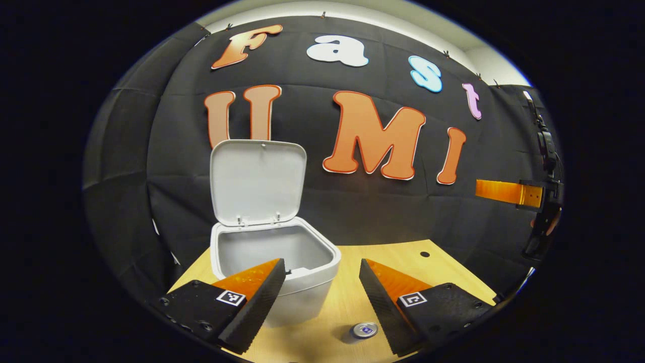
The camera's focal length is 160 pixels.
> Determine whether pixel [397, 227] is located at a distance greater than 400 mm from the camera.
yep
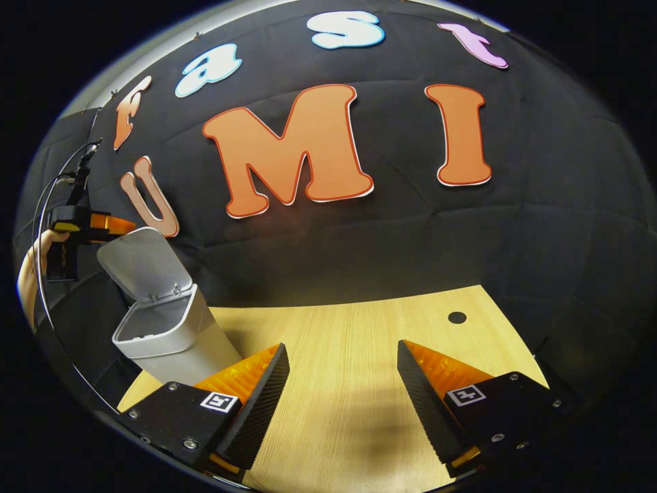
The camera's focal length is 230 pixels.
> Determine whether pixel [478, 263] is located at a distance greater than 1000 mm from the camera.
nope
